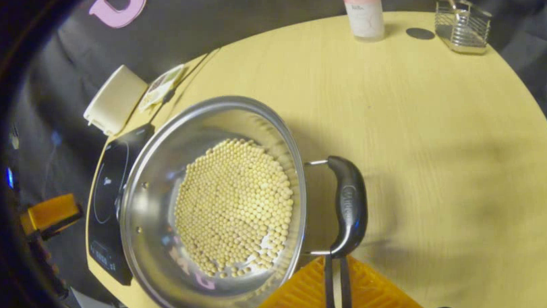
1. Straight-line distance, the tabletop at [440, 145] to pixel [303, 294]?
206 millimeters
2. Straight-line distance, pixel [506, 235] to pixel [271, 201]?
250 millimeters
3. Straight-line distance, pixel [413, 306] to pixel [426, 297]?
111 millimeters
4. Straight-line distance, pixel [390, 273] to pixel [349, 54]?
359 millimeters
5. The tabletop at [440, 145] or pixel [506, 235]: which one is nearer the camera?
pixel [506, 235]
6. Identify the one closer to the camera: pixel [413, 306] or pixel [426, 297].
pixel [413, 306]
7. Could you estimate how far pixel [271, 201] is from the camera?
226 millimeters
